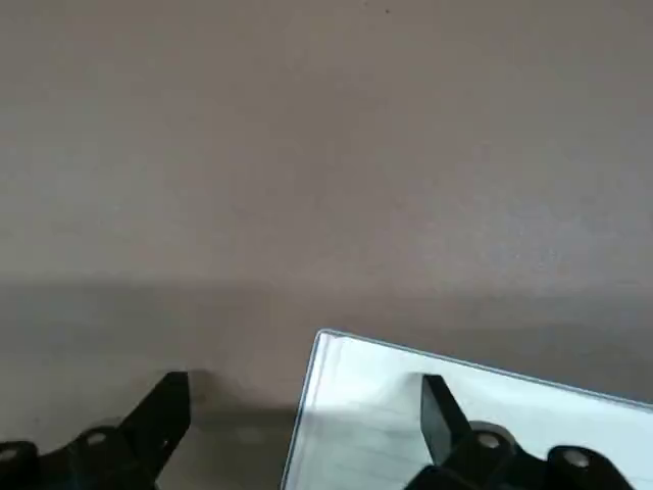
Input: displacement to the notebook at pixel <357, 439>, fingertip origin, gripper axes
Output: 0.019 m right / 0.017 m down / 0.014 m back
